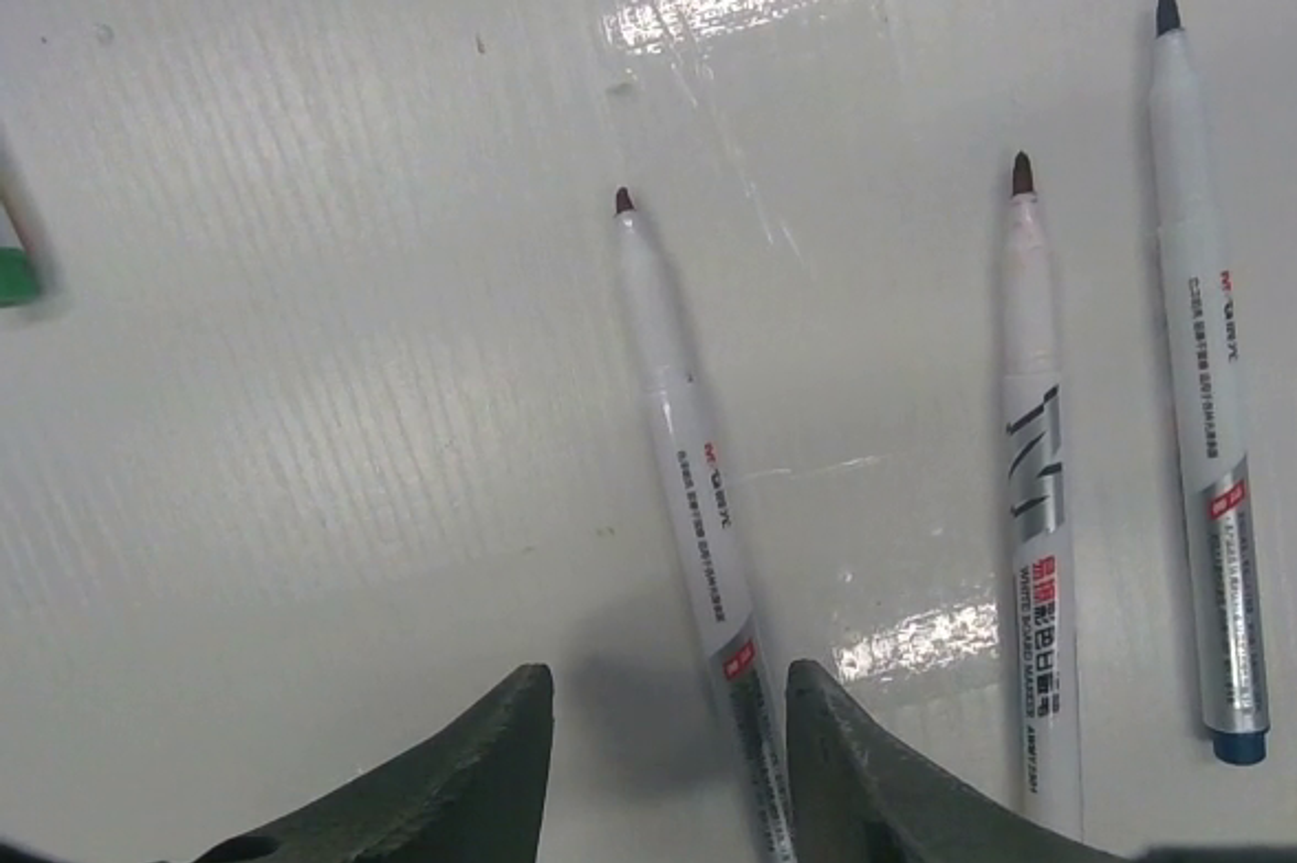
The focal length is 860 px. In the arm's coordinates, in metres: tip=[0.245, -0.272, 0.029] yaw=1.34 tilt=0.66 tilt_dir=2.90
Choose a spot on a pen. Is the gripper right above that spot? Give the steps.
Pen: pixel (688, 452)
Where the gripper would land: (670, 658)
Error right in the image ≈ 0.003 m
Error up in the image ≈ 0.039 m
Image right, in the arm's axes = (cos(yaw), sin(yaw)) = (cos(1.34), sin(1.34)) = (0.229, 0.973)
Image up, in the arm's axes = (-sin(yaw), cos(yaw)) = (-0.973, 0.229)
Move = error right × image right + error up × image up = 0.003 × (0.229, 0.973) + 0.039 × (-0.973, 0.229) = (-0.037, 0.012) m
Goal = tip + move = (0.245, -0.272) + (-0.037, 0.012) = (0.208, -0.260) m
Distance to move = √((-0.037)² + 0.012²) = 0.039 m
Lined up (within 0.02 m)? 0.039 ≥ 0.02, so no
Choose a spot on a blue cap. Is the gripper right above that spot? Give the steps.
Blue cap: pixel (1240, 749)
Where the gripper would land: (670, 658)
Error right in the image ≈ 0.106 m
Error up in the image ≈ -0.016 m
Image right, in the arm's axes = (cos(yaw), sin(yaw)) = (cos(1.34), sin(1.34)) = (0.229, 0.973)
Image up, in the arm's axes = (-sin(yaw), cos(yaw)) = (-0.973, 0.229)
Move = error right × image right + error up × image up = 0.106 × (0.229, 0.973) + (-0.016) × (-0.973, 0.229) = (0.040, 0.099) m
Goal = tip + move = (0.245, -0.272) + (0.040, 0.099) = (0.285, -0.173) m
Distance to move = √(0.040² + 0.099²) = 0.107 m
Lined up (within 0.02 m)? 0.107 ≥ 0.02, so no
